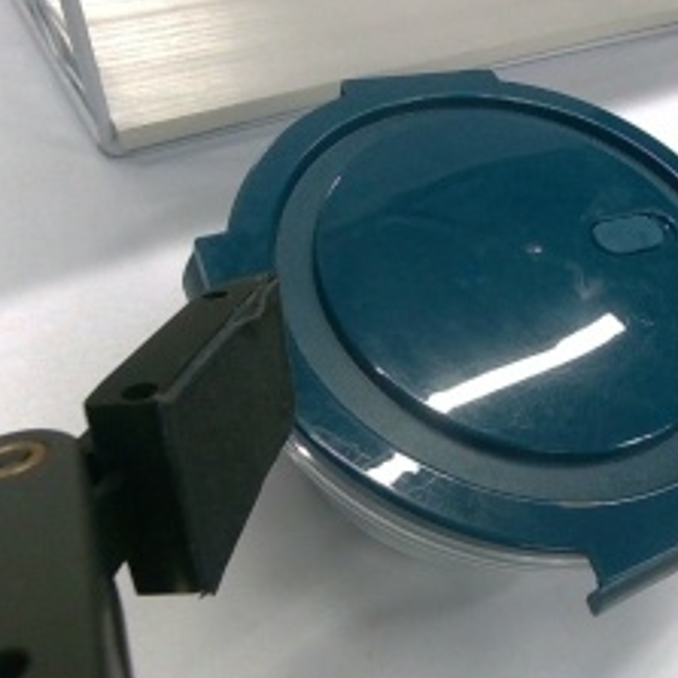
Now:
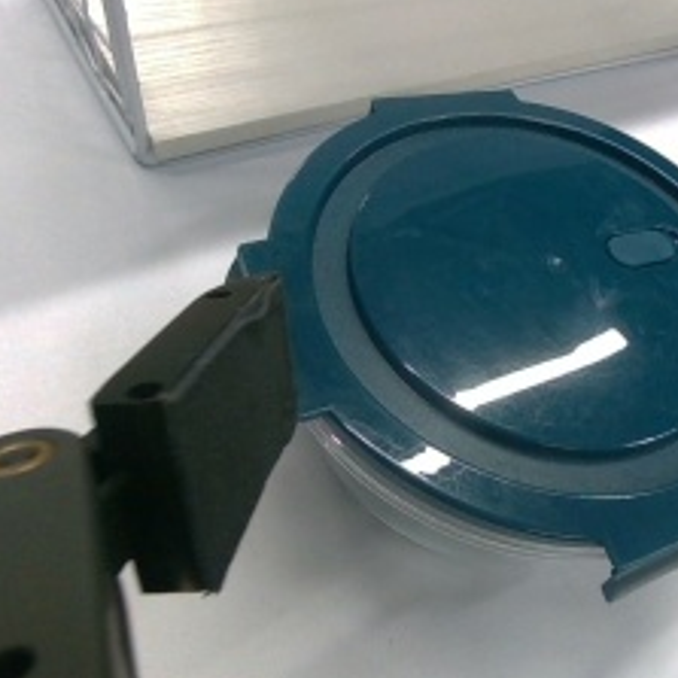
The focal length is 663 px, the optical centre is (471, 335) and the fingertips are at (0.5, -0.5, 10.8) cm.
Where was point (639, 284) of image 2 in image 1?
[626, 272]
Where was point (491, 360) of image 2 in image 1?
[466, 358]
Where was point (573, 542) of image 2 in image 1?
[554, 554]
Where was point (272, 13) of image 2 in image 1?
out of view
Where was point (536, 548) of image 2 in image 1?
[514, 561]
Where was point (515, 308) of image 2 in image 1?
[492, 301]
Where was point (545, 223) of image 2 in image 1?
[526, 210]
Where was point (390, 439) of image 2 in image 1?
[356, 446]
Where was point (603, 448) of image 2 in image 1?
[588, 450]
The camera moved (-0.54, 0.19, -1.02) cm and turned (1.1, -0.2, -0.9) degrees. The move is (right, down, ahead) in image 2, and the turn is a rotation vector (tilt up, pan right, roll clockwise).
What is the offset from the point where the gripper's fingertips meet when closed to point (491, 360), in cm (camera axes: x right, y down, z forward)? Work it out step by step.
Match in image 1: (466, 358)
Lens distortion: small
With the camera's turn undone = (466, 358) rotated by (-1.1, 0.2, 0.9) degrees = (468, 371)
Shift in x = 468 - 491 = -23 px
Pixels from centre = 468 - 471 = -3 px
Depth = (focal length × move right - pixels from centre × move ahead) / shift = (663 × (-0.54) - (-3) × (-1.02)) / (-23) = (-358.02 - 3.06) / (-23) = -361.08 / (-23) = 15.7 cm
Right of the camera = (x - centre x) × depth / focal length = (491 - 471) × 15.7 / 663 = 0.5 cm
Down from the camera = (y - centre y) × depth / focal length = (360 - 335) × 15.7 / 663 = 0.6 cm
From the fingertips = (right, down, depth) - fingertips = (0.5, 0.6, 15.7) - (0.5, -0.5, 10.8) = (0.0, 1.1, 4.9) cm
Would the fingertips close on that exact spot? no
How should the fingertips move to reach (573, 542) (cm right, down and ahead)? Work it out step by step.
Match in image 1: (554, 554)
Lens distortion: small
With the camera's turn undone = (554, 554) rotated by (-1.1, 0.2, 0.9) degrees = (553, 570)
Shift in y = 570 - 542 = 28 px
Pixels from centre = 570 - 335 = 235 px
Depth = (focal length × move down - pixels from centre × move ahead) / shift = (663 × 0.19 - 235 × (-1.02)) / 28 = (125.97 - (-239.7)) / 28 = 365.67 / 28 = 13.1 cm
Right of the camera = (x - centre x) × depth / focal length = (573 - 471) × 13.1 / 663 = 2.0 cm
Down from the camera = (y - centre y) × depth / focal length = (542 - 335) × 13.1 / 663 = 4.1 cm
From the fingertips = (right, down, depth) - fingertips = (2.0, 4.1, 13.1) - (0.5, -0.5, 10.8) = (1.5, 4.6, 2.3) cm
Would the fingertips close on that exact spot? no
